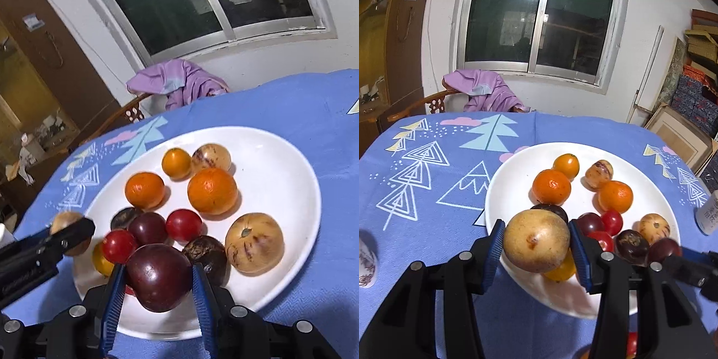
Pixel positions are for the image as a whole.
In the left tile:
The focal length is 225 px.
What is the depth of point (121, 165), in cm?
39.5
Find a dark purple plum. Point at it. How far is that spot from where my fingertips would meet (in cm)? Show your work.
Where the fingertips would meet: at (161, 274), depth ≈ 12.9 cm
Dark purple plum: at (158, 278), depth ≈ 11.1 cm
Forward = object depth - fingertip depth = 11.1 - 12.9 = -1.8 cm
Right of the fingertips ≈ -0.1 cm
Down from the fingertips ≈ -0.3 cm
Distance = √(forward² + right² + down²) = √((-1.8)² + (-0.1)² + (-0.3)²) = 1.8 cm
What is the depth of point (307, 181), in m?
0.156
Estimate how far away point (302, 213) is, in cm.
15.0
